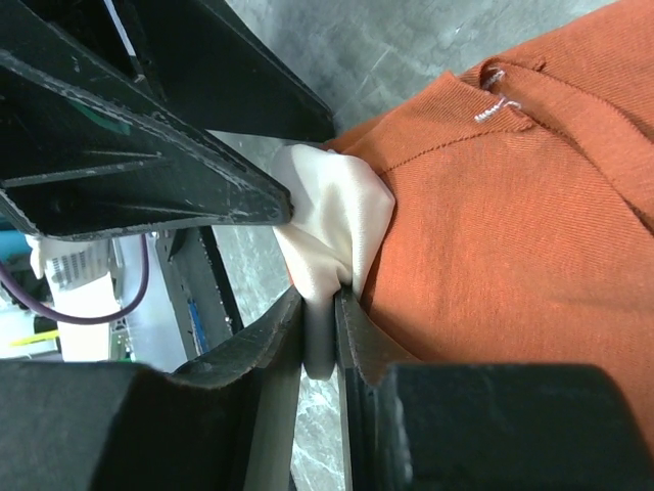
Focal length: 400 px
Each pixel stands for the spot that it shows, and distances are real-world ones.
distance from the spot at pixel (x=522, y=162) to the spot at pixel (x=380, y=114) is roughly 56 mm
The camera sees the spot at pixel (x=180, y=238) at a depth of 330 mm.
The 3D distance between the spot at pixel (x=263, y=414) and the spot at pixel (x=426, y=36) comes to 104 mm.
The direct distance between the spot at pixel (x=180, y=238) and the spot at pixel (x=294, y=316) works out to 249 mm.
